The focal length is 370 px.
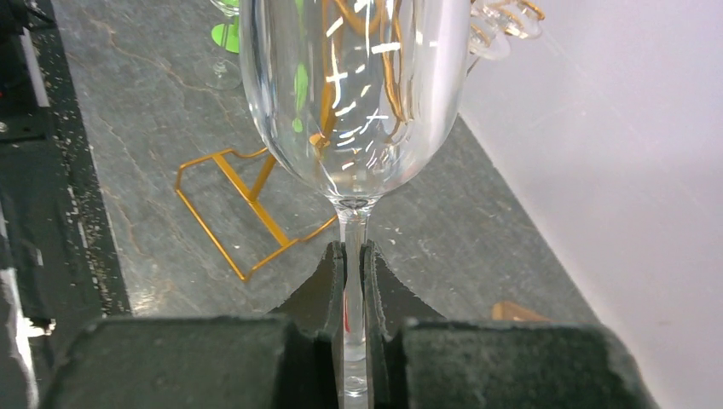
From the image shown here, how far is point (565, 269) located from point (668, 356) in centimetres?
20.8

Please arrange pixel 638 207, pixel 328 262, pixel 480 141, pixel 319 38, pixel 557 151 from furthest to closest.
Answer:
1. pixel 480 141
2. pixel 557 151
3. pixel 638 207
4. pixel 328 262
5. pixel 319 38

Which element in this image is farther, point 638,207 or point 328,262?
point 638,207

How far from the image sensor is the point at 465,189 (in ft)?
2.34

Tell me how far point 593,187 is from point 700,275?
0.667ft

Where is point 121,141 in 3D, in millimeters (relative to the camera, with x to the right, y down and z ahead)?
(-306, -84, 470)

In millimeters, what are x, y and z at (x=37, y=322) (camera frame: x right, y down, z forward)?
(-301, 109, 341)

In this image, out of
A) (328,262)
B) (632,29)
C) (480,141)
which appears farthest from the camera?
(480,141)

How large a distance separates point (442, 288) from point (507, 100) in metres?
0.44

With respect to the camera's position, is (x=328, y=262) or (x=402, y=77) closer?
(x=402, y=77)

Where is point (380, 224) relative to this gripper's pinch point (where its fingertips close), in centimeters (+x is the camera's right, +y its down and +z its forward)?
(3.4, 1.2, 43.1)

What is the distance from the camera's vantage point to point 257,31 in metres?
0.09

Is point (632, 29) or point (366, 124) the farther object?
point (632, 29)

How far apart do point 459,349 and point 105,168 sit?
0.52 m

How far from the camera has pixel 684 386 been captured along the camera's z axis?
2.058 feet

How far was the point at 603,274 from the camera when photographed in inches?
27.13

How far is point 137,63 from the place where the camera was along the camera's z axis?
54.1cm

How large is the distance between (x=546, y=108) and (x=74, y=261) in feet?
2.54

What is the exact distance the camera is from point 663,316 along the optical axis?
0.63 meters

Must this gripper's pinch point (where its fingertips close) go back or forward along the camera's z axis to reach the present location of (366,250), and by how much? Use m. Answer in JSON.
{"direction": "back", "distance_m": 0.021}

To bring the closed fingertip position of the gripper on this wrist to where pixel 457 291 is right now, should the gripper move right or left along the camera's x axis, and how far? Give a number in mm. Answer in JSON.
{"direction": "right", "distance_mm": 154}

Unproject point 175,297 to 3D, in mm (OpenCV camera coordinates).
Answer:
(-203, 101, 404)

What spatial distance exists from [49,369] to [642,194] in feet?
2.71

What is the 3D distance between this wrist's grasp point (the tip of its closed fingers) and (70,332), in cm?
35.4

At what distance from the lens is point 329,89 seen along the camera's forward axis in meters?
0.09

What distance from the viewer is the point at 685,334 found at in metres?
0.61

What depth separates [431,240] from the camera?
0.61 m
